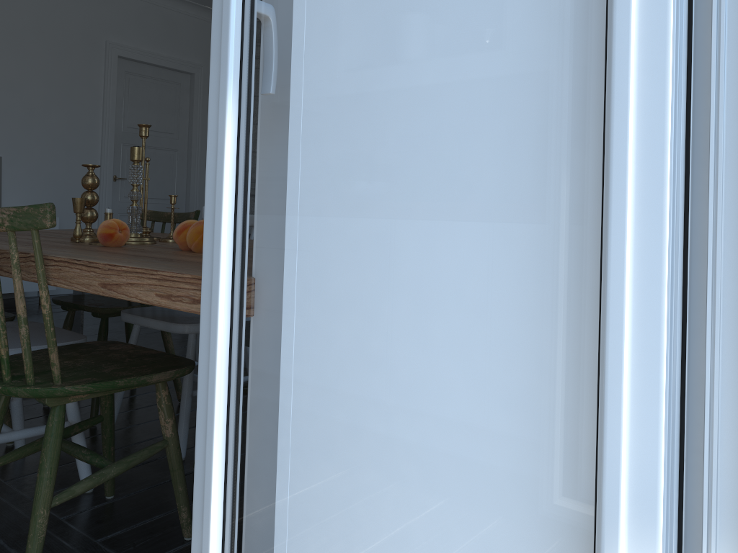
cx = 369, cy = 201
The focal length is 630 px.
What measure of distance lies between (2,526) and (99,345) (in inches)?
19.1

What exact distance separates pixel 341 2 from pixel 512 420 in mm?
11230

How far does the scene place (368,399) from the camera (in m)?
15.6

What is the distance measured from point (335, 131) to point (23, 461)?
1448 cm

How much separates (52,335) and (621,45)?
4.10ft

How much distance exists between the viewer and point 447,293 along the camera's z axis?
653 inches

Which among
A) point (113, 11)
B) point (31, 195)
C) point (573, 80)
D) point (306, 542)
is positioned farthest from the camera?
point (573, 80)

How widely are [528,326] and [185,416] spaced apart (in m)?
15.2

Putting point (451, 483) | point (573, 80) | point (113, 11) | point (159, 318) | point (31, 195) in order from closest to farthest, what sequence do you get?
point (159, 318) < point (31, 195) < point (113, 11) < point (451, 483) < point (573, 80)

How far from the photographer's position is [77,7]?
6.03 metres

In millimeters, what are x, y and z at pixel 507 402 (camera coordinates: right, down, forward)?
(3476, 5065, 15902)

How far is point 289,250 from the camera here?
15806 mm

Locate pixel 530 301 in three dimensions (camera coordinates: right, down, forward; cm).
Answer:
(418, 261, 1648)

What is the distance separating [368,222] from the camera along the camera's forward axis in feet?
54.2

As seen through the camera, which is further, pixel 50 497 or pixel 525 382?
pixel 525 382

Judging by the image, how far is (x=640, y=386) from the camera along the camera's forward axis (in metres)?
0.48

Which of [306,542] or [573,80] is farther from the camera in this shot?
[573,80]

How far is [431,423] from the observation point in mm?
15696

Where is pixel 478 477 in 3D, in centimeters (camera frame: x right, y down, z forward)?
(263, 666, 1528)

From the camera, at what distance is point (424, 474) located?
49.9 feet

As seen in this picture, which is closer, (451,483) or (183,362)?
(183,362)

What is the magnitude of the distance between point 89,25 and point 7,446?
4929 millimetres

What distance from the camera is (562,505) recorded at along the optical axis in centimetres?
1494
